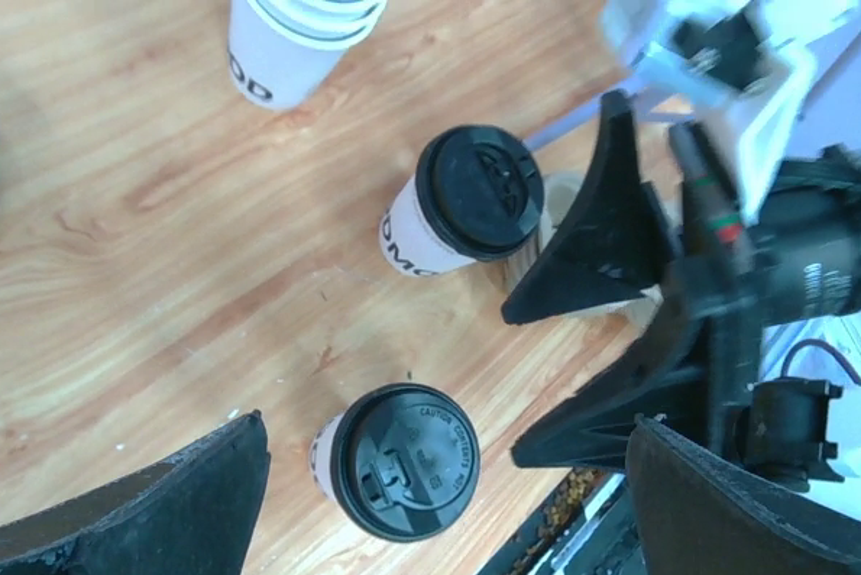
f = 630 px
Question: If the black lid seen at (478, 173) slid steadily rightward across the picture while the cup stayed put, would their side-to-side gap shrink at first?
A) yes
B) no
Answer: B

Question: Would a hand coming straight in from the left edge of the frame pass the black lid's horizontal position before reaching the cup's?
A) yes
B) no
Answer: B

